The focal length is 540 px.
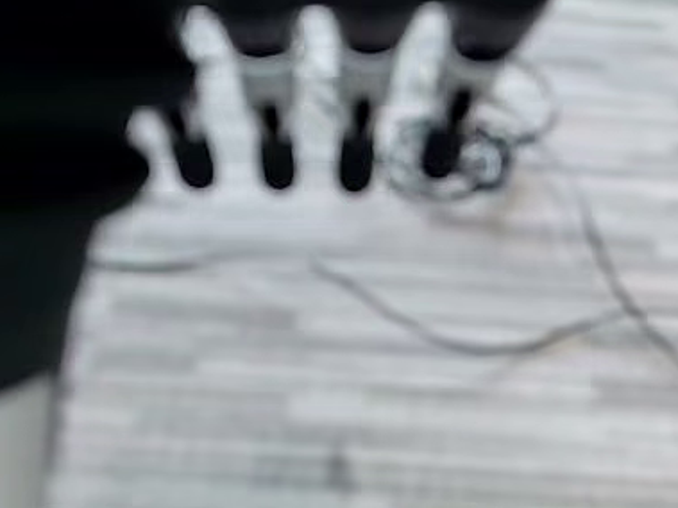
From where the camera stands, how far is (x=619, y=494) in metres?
0.386

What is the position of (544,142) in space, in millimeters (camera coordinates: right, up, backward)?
(251, 136, -658)

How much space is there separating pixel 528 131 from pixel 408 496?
0.472m

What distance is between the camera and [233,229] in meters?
0.545

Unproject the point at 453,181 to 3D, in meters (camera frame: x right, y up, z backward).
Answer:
(0.128, 0.081, -0.603)

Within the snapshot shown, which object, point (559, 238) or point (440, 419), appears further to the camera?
point (559, 238)

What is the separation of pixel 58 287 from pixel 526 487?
380 mm

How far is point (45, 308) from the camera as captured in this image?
101 millimetres

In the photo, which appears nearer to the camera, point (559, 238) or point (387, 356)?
point (387, 356)

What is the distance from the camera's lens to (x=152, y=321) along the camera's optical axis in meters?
0.472

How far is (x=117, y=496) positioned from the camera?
1.238ft

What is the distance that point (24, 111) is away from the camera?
7.4 centimetres

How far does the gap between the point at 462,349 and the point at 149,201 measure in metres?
0.348

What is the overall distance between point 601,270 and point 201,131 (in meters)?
0.463

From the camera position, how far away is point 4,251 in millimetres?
86

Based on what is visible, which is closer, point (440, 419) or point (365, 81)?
point (365, 81)

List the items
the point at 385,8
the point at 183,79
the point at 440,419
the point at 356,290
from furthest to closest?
1. the point at 356,290
2. the point at 440,419
3. the point at 385,8
4. the point at 183,79

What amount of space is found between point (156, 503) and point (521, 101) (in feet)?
2.028

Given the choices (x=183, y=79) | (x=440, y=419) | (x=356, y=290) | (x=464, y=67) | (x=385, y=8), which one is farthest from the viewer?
(x=356, y=290)

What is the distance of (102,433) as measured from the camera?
1.329ft

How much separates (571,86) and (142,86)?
0.768 meters

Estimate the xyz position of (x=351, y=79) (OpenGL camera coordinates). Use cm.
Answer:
(0.4, 5.2, -16.4)

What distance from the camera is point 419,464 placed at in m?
0.397
